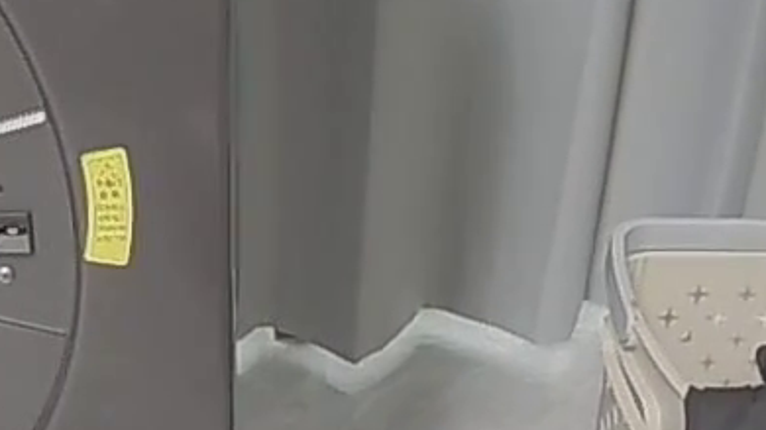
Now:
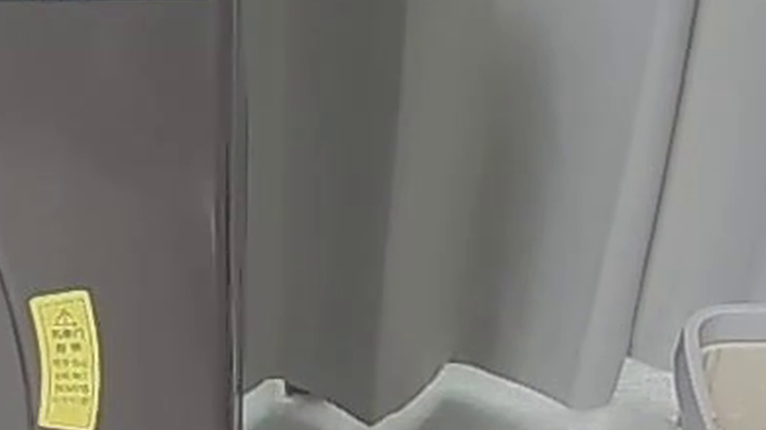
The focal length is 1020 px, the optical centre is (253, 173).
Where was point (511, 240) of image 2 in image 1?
[477, 191]
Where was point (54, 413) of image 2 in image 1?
[97, 249]
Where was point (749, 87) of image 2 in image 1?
[688, 48]
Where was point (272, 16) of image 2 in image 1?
out of view
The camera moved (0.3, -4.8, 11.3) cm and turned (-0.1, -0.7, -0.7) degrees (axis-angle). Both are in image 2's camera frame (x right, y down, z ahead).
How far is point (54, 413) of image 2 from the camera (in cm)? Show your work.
Same point in image 1: (97, 249)
Lens distortion: small
With the camera's turn undone = (97, 249) rotated by (0.1, 0.7, 0.7) degrees = (109, 245)
Disparity in y = 245 - 413 = -168 px
Pixels from centre = 245 - 173 = 72 px
Depth = (focal length · move down - pixels from centre · move ahead) / disparity = (1020 · (-4.8) - 72 · 11.3) / (-168) = (-4896 - 813.6) / (-168) = -5709.6 / (-168) = 34.0 cm
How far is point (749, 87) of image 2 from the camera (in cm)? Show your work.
Same point in image 1: (688, 48)
Lens distortion: too large to triangulate
Depth by eye ≈ 94.7 cm
